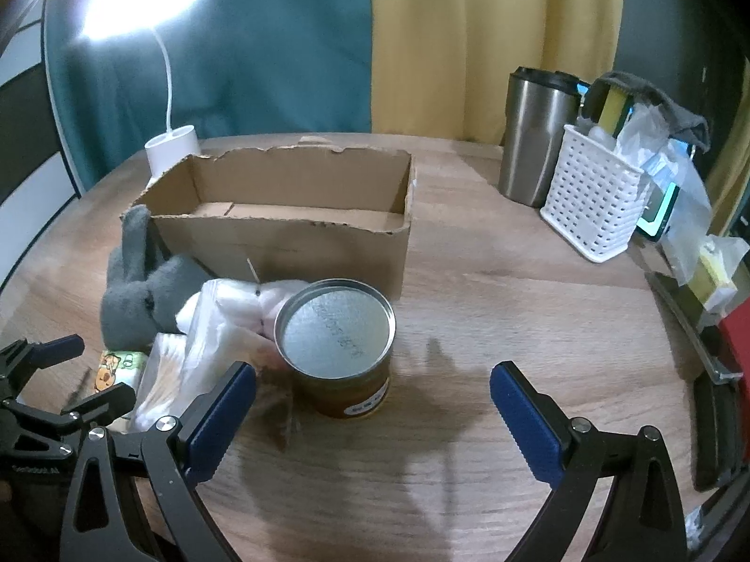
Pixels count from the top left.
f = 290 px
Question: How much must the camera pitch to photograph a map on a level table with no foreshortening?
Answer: approximately 43 degrees

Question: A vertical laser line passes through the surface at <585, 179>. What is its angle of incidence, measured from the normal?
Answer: approximately 89 degrees

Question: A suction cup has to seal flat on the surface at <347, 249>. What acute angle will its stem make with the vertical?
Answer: approximately 86 degrees

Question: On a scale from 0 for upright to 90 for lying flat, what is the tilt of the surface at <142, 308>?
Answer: approximately 42 degrees

